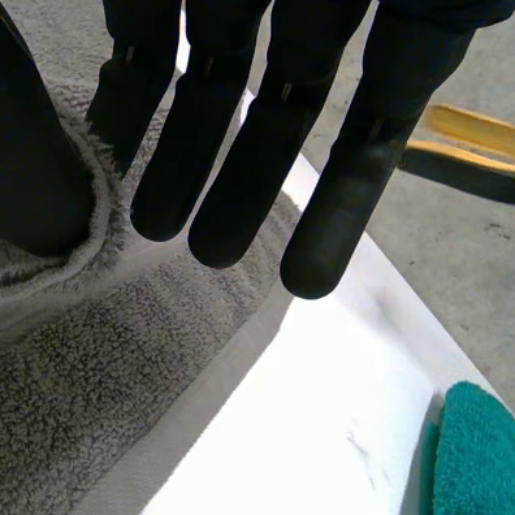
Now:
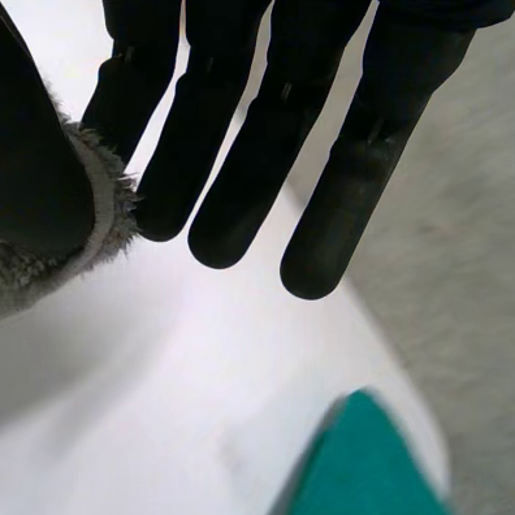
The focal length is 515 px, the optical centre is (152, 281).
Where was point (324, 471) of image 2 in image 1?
[456, 453]
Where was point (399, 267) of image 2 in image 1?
[466, 268]
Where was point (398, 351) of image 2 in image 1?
[474, 356]
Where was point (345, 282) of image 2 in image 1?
[410, 289]
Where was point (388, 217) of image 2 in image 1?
[448, 219]
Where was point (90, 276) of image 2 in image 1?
hidden
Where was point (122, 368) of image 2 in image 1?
[245, 349]
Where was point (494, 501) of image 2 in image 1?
out of view
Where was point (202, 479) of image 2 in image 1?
[338, 461]
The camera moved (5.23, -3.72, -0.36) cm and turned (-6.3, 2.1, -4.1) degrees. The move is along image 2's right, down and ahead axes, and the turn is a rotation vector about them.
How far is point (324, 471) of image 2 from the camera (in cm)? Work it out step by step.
Match in image 1: (456, 453)
Lens distortion: small
With the camera's turn undone = (456, 453) rotated by (6.3, -2.1, 4.1) degrees = (412, 409)
Shift in x = 412 - 324 = 88 px
Pixels from centre = 412 - 152 = 260 px
Depth = (focal length * move right - pixels from centre * move ahead) / shift = (515 * 5.23 - 260 * (-0.36)) / 88 = (2693.45 - (-93.6)) / 88 = 2787.05 / 88 = 31.7 cm
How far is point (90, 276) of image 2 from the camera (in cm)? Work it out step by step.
Match in image 1: hidden, so can't triangulate
Depth: about 28.6 cm
